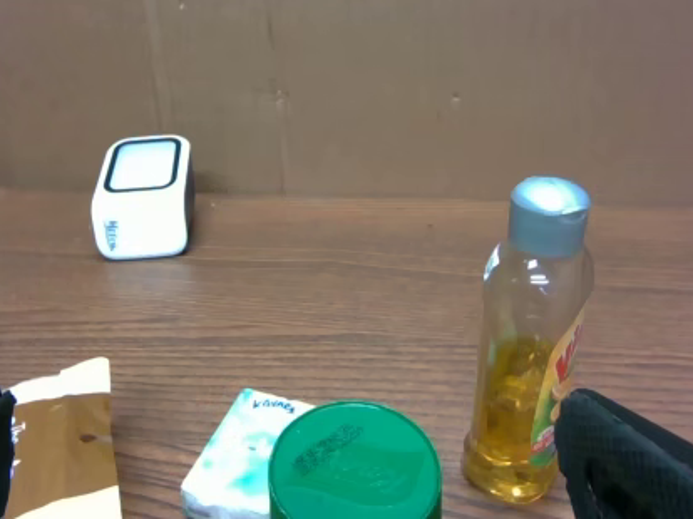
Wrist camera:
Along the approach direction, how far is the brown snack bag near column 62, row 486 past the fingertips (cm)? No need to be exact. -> around 9 cm
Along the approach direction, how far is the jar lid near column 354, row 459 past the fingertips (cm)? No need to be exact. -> around 8 cm
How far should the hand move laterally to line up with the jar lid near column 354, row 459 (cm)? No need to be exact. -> right: 2 cm
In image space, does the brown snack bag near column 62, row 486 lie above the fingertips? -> no
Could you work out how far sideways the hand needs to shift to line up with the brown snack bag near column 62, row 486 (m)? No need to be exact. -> left: 0.10 m
